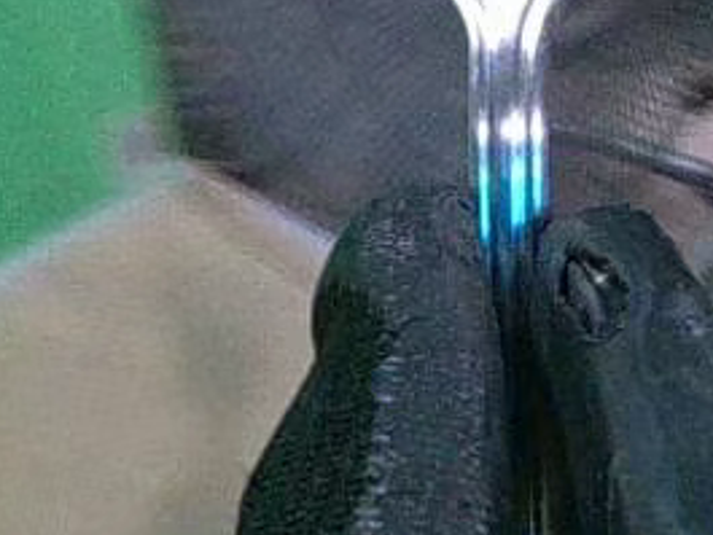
**Question:** From the camera, how far is point (606,399)? Roughly is fine. Reply in plain English.
**Answer:** Point (606,399) has a depth from the camera of 7 centimeters.

**Question:** Find the distance between point (480,205) and point (601,412). Roughly is fine. Reply in plain English.
**Answer:** The Euclidean distance from point (480,205) to point (601,412) measures 4 centimeters.

**Question:** Judging by depth only, is point (601,412) nearer to the viewer than point (480,205)? (yes/no)
**Answer:** Yes

**Question:** Give me the depth of point (480,68). Roughly is fine. Reply in plain English.
**Answer:** From the lens, point (480,68) is about 11 centimeters away.

**Question:** Is the camera more than 20 centimeters away from point (536,256)? (yes/no)
**Answer:** No

**Question:** What's the camera depth reading for point (472,404)? Roughly is fine. Reply in plain English.
**Answer:** From the look of it, point (472,404) is 7 centimeters from the camera.

